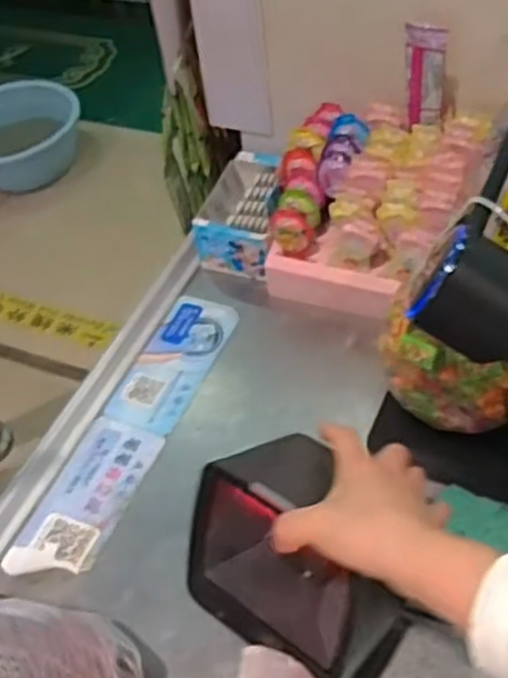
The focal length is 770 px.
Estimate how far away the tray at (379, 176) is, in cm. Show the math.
Edge pixels: (465, 114), (328, 310)
Actual span ≈ 25.1 cm
Span in pixels = sqrt((465 - 328)^2 + (310 - 114)^2) = 239 px
Depth = focal length * actual span / span in pixels = 770 * 25.1 / 239 = 80.9 cm
